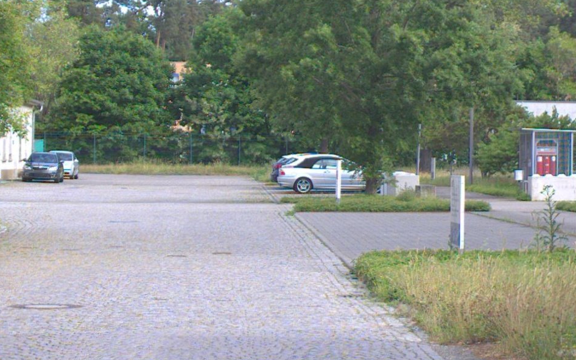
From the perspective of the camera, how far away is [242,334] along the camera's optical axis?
17.0m

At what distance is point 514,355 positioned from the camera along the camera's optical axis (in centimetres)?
1548

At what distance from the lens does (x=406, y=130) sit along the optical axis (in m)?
66.0

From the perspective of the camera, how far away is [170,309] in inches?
789

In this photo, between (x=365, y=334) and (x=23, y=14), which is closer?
(x=365, y=334)

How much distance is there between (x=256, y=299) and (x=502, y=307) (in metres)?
5.01

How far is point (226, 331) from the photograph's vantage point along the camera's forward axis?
682 inches

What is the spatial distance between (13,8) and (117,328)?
2045 centimetres

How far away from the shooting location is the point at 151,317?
1903 centimetres

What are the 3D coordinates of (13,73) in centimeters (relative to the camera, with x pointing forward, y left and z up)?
(3820, 503, 194)

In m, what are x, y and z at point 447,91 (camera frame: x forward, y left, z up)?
(64.57, -4.92, 2.73)

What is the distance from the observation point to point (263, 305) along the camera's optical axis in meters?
20.7

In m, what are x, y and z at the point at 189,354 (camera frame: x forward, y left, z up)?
(15.22, 0.72, -1.26)

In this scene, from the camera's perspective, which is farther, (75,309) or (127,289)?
(127,289)

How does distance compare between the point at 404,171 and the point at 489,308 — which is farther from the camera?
the point at 404,171

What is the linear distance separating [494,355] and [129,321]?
13.5 feet

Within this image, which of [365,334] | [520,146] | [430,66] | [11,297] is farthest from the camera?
[520,146]

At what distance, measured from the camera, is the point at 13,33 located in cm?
3744

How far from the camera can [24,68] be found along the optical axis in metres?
37.2

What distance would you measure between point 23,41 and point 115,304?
1670 centimetres

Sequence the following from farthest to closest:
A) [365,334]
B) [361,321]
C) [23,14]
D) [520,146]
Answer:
[520,146], [23,14], [361,321], [365,334]

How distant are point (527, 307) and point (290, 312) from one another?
163 inches

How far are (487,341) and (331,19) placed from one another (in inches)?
2052
